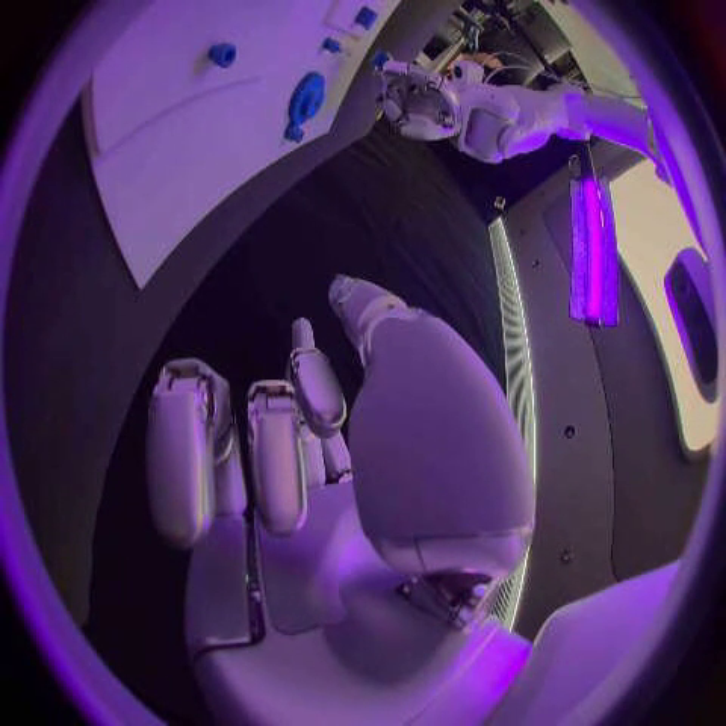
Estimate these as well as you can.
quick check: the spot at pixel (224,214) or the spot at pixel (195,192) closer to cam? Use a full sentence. Looking at the spot at pixel (224,214) and the spot at pixel (195,192), what sits nearer the lens is the spot at pixel (195,192).
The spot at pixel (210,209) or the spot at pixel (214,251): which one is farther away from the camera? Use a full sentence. In terms of distance to the camera, between the spot at pixel (210,209) and the spot at pixel (214,251) the larger belongs to the spot at pixel (214,251).
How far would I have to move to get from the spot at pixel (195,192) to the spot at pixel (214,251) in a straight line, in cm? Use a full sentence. The spot at pixel (195,192) and the spot at pixel (214,251) sit about 11.0 cm from each other.
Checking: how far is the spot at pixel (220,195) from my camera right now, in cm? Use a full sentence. The camera is separated from the spot at pixel (220,195) by 16.4 cm.
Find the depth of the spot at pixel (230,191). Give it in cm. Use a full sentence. The camera depth at the spot at pixel (230,191) is 17.8 cm.
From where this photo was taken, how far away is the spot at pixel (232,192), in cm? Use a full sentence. The distance between the lens and the spot at pixel (232,192) is 18.2 cm.
